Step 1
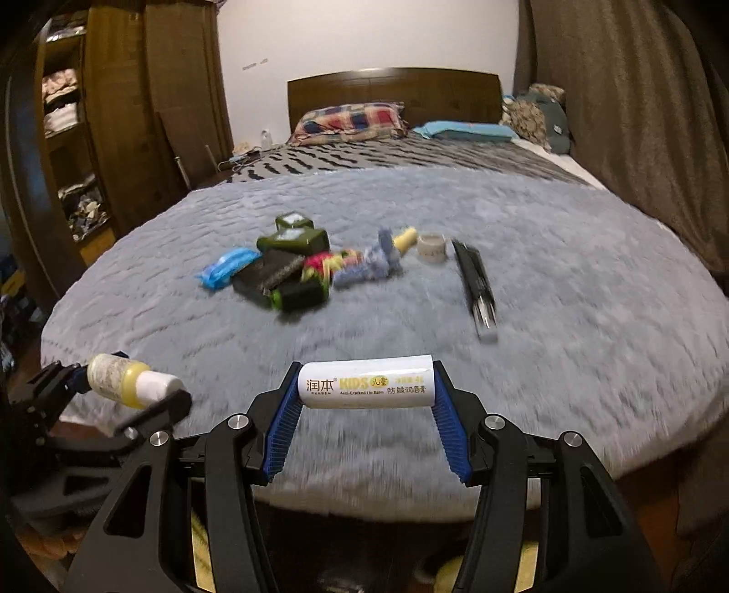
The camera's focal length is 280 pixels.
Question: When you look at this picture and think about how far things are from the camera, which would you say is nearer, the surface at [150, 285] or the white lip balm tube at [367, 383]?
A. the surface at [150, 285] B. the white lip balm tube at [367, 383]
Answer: B

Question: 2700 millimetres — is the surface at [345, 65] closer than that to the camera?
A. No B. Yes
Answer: B

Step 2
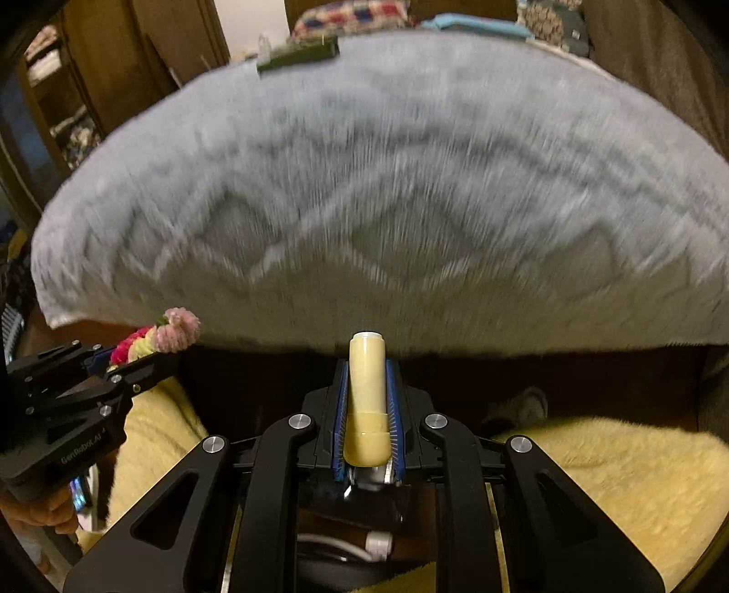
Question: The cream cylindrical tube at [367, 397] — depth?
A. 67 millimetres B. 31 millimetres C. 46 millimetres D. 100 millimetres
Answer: D

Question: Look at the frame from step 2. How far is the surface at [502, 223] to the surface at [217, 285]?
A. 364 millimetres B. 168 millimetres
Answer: B

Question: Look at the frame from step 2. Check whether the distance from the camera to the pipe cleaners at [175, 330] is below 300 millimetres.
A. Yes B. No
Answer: A

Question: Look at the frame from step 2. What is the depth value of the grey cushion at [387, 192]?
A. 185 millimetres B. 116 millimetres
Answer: B

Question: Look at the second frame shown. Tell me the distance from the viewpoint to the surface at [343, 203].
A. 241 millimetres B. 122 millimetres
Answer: B

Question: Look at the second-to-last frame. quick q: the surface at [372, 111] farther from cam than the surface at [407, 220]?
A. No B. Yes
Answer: B

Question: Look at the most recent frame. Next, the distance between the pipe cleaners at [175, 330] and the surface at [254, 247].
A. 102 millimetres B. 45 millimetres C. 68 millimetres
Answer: C

